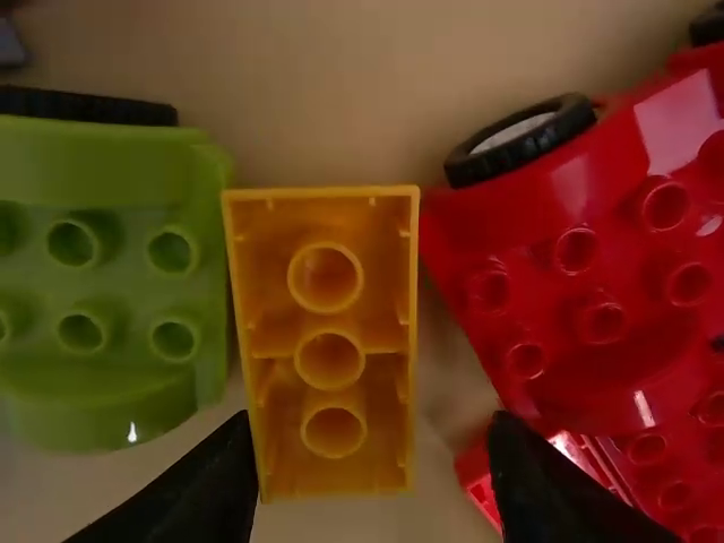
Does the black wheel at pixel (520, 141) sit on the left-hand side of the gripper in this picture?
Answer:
no
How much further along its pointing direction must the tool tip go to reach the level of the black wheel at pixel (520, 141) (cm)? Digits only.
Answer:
0.6
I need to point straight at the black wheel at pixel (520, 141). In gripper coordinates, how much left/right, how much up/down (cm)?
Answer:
2.4 right / 6.0 up
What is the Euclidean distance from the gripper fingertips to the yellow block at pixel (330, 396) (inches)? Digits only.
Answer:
0.6
